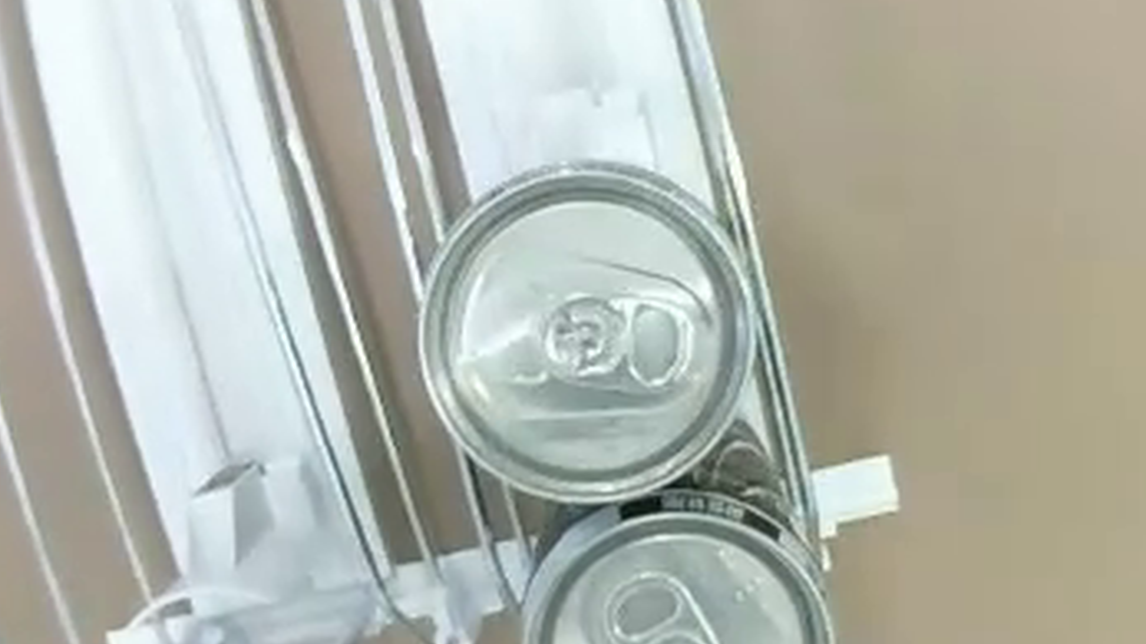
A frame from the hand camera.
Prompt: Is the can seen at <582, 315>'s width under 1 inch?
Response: no

